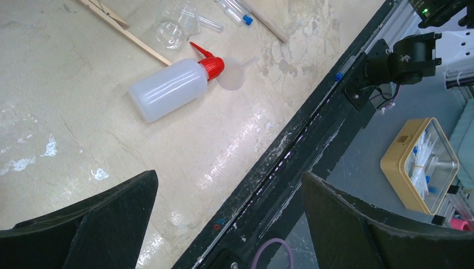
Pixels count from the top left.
In the camera image, which side of the hand is the bottle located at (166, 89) on: right or left?
left
Relative to the plastic funnel located at (231, 79), how far left/right, up/down and forward/back is the bottle located at (166, 89), using the camera's directions?
left 86 millimetres; down 37 millimetres; back 99 millimetres
